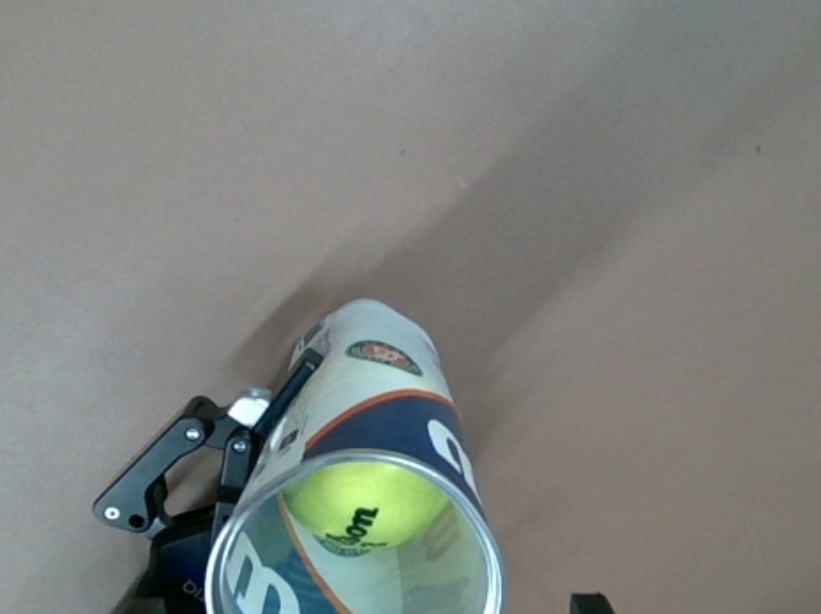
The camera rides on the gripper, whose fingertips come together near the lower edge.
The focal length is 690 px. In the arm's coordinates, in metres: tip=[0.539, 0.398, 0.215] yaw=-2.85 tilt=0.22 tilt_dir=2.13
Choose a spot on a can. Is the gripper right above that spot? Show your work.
Can: at (376, 445)
Spot straight below the gripper: (368, 488)
Offset right in the picture ≈ 0.003 m
Offset up in the picture ≈ 0.027 m
Picture right, in the arm's axes = (cos(yaw), sin(yaw)) = (cos(-2.85), sin(-2.85)) = (-0.958, -0.287)
Picture up, in the arm's axes = (-sin(yaw), cos(yaw)) = (0.287, -0.958)
Move = offset right × picture right + offset up × picture up = 0.003 × (-0.958, -0.287) + 0.027 × (0.287, -0.958) = (0.005, -0.027) m
New position = tip + move = (0.539, 0.398) + (0.005, -0.027) = (0.544, 0.371) m
Length of the move = √(0.005² + (-0.027)²) = 0.027 m
Lined up (within 0.02 m)? 0.027 ≥ 0.02, so no
